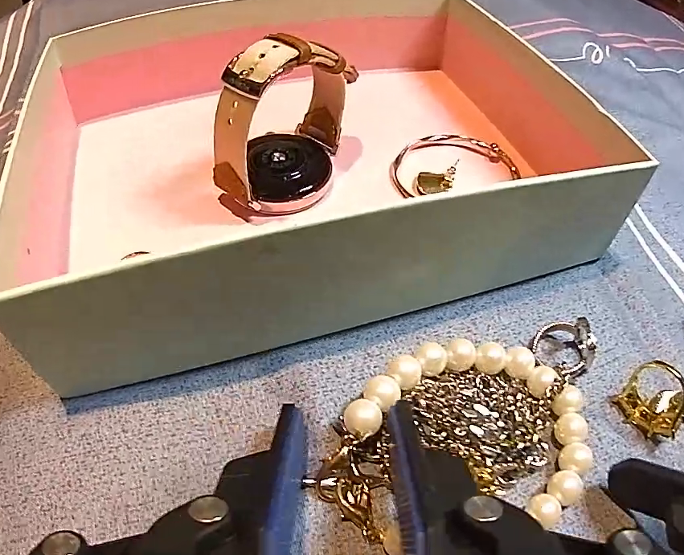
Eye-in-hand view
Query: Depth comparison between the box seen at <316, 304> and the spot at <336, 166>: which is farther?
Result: spot at <336, 166>
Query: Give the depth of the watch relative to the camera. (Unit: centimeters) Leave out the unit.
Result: 19.3
